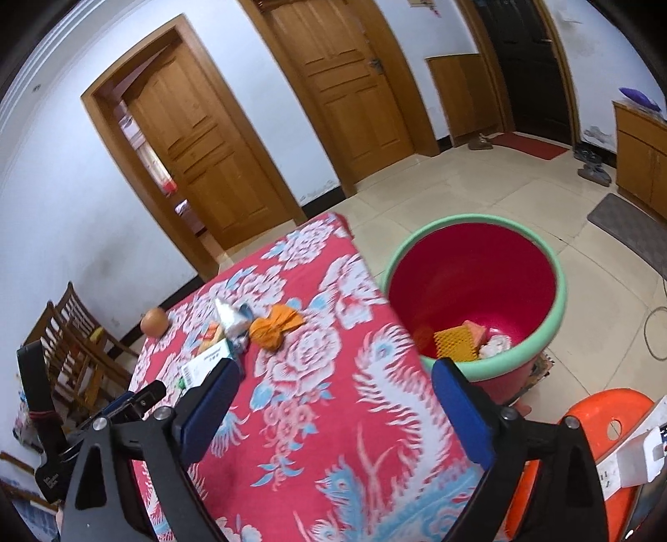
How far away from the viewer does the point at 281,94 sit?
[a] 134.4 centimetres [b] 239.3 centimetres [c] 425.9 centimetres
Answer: a
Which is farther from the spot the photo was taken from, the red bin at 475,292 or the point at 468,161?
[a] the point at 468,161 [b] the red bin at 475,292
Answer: a
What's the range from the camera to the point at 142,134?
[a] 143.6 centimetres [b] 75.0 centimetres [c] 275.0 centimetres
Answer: a
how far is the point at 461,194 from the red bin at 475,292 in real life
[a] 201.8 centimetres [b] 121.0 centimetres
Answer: b
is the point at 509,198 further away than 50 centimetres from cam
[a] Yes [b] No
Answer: a
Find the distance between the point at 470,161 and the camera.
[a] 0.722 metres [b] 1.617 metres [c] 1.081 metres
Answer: b
